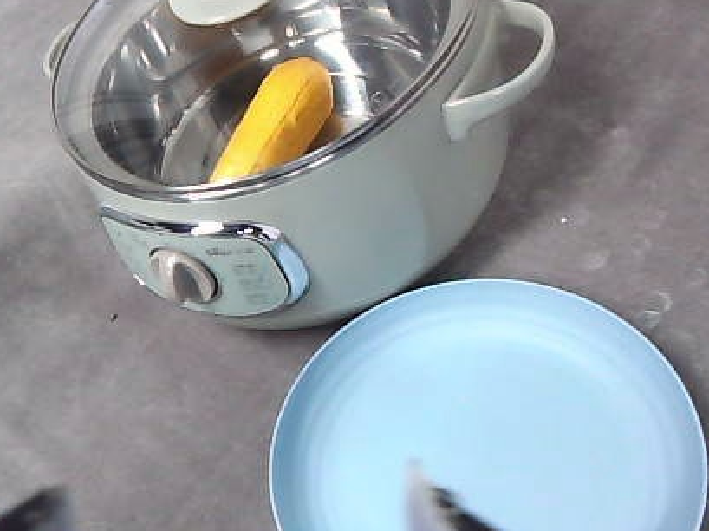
Operator: The lid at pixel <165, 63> won't move. To reach it, does the plate at pixel <531, 401> go up or down in the image?
Robot: up
Operator: In terms of horizontal position, is the plate at pixel <531, 401> to the right of the gripper? Answer yes or no.
Robot: yes
Operator: quick one: in the image, would the corn go down or up to get to the plate at pixel <531, 401>?
Robot: down
Operator: quick one: does the plate at pixel <531, 401> move right or left to get to the lid?
Robot: left
Operator: hand left of the corn? Answer yes or no.
Robot: yes
Operator: Moving 5 inches along the pointing direction, do the gripper's fingertips undershoot the plate at pixel <531, 401>? Answer yes or no.
Robot: yes
